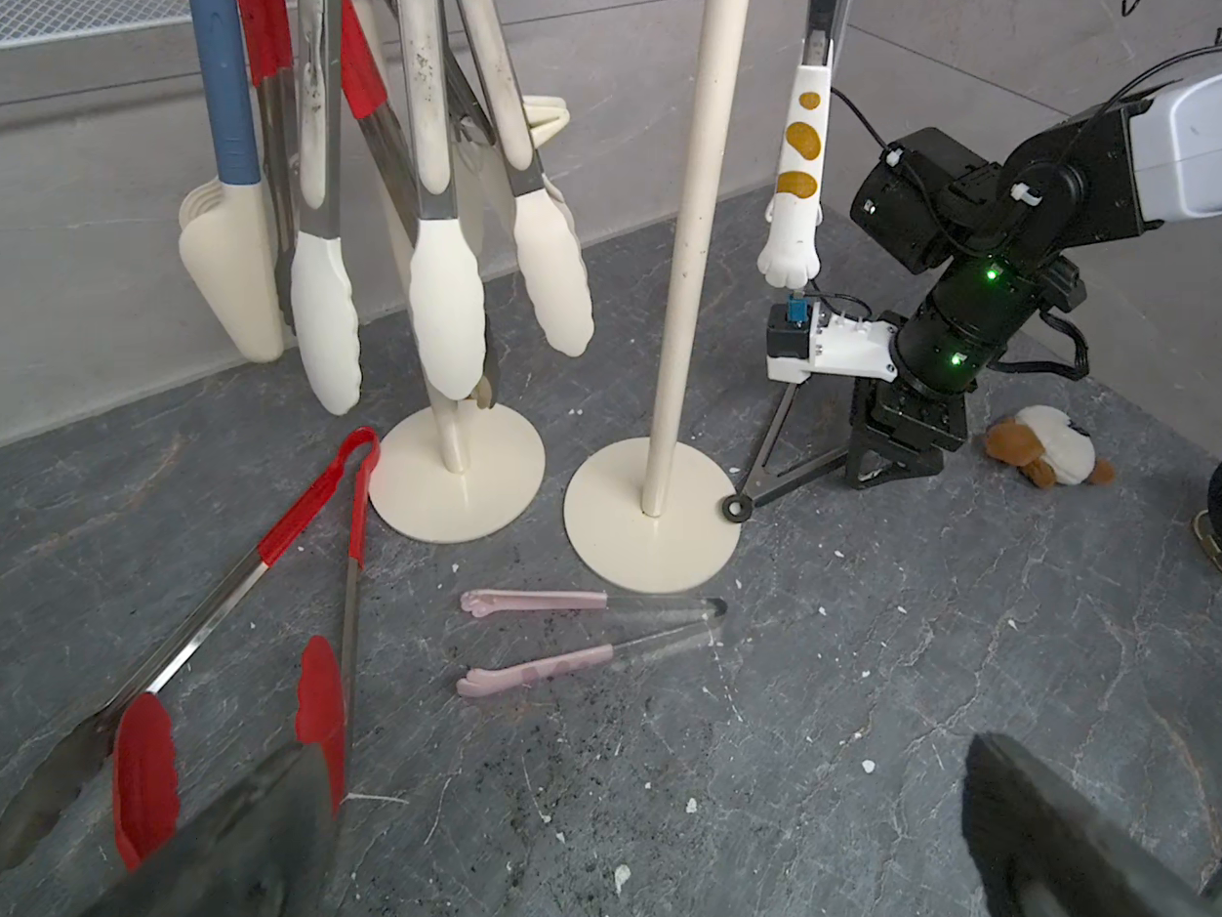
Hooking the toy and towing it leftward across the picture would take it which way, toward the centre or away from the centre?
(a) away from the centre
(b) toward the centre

b

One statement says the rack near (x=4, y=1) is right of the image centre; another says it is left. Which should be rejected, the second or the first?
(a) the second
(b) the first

b

